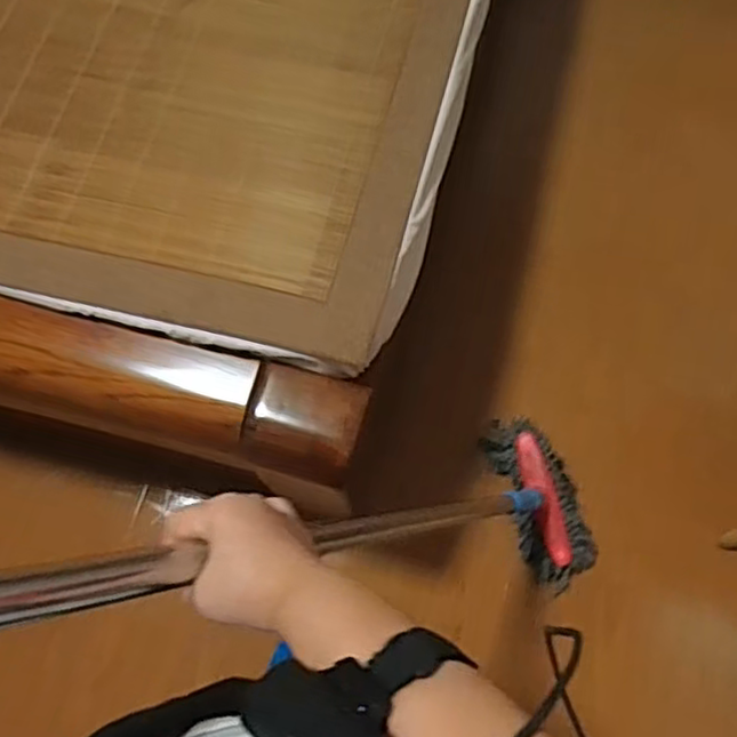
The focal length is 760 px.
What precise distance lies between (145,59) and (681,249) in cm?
95.0

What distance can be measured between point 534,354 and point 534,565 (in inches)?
13.52

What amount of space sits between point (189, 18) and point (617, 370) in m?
0.854

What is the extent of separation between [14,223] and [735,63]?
5.049 feet

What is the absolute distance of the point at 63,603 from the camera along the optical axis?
1.265 feet

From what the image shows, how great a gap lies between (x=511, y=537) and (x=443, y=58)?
0.727m

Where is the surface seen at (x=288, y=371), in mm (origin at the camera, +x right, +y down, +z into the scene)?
(-88, 3, 849)

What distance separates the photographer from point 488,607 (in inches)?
47.11

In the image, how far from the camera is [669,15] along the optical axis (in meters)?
1.683

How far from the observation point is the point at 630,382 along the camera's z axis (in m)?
1.267

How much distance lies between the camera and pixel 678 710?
1110mm

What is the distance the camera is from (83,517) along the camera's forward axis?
4.791ft

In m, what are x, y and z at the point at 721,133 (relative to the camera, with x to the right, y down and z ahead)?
(0.756, -0.504, 1.549)

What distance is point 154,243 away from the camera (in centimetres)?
87.3

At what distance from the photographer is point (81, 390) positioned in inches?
33.75

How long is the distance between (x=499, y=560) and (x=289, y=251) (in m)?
0.632

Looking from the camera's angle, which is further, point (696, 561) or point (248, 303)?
point (696, 561)

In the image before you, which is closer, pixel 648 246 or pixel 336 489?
pixel 336 489

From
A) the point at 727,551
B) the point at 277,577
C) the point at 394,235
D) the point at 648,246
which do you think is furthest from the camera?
the point at 648,246

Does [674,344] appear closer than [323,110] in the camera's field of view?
No

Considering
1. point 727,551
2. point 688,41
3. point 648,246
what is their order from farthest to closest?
point 688,41 > point 648,246 > point 727,551

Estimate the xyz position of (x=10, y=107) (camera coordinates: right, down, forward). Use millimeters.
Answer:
(-438, -321, 940)

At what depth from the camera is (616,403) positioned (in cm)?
126.5
